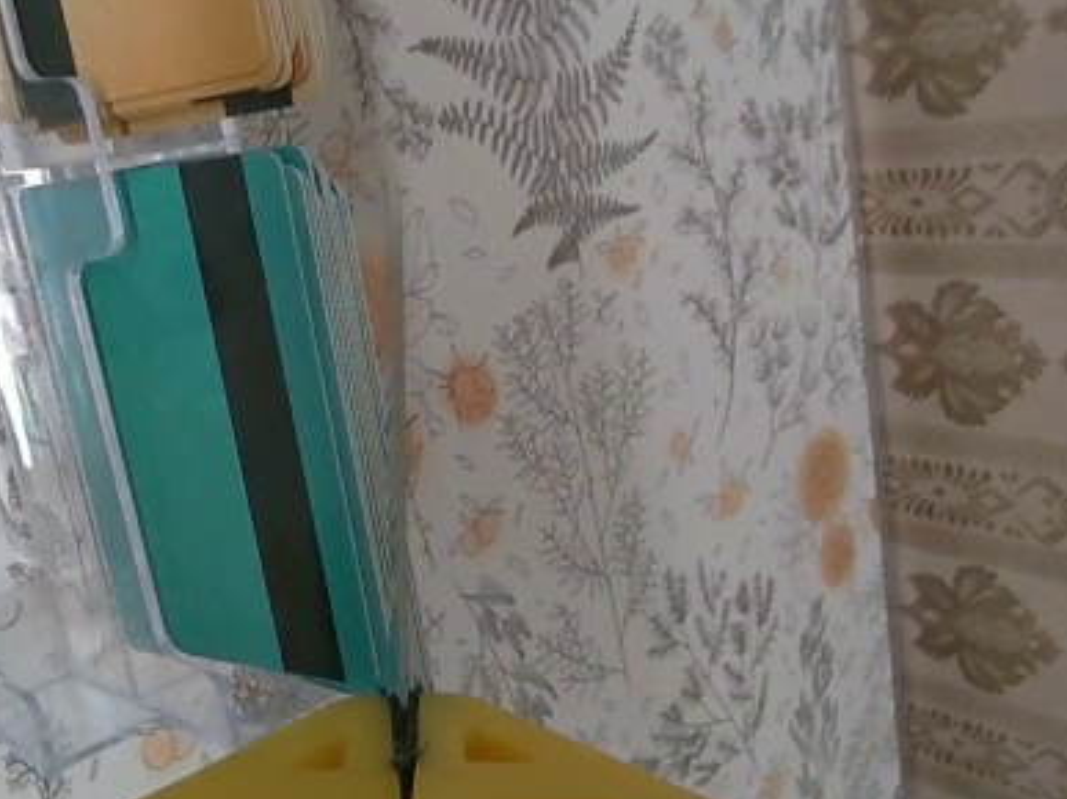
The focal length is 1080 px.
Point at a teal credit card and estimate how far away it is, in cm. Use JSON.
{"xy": [224, 345], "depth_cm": 15.9}
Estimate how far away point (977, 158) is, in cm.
45.0
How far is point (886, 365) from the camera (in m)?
0.51
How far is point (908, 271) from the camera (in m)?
0.49
